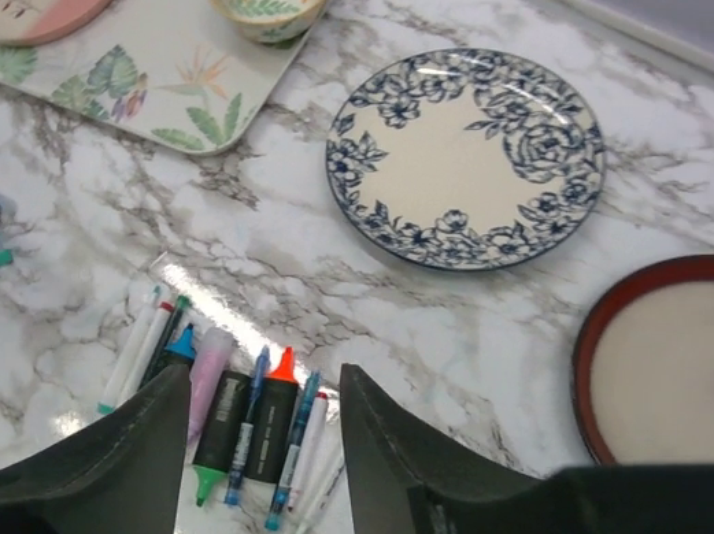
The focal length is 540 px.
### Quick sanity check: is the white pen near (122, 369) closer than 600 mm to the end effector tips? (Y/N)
Y

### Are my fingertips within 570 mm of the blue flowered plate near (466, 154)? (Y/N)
Y

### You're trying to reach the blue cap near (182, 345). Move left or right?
left

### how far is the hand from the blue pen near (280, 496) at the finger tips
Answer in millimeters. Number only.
251

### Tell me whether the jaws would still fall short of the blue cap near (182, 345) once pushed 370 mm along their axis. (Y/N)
N

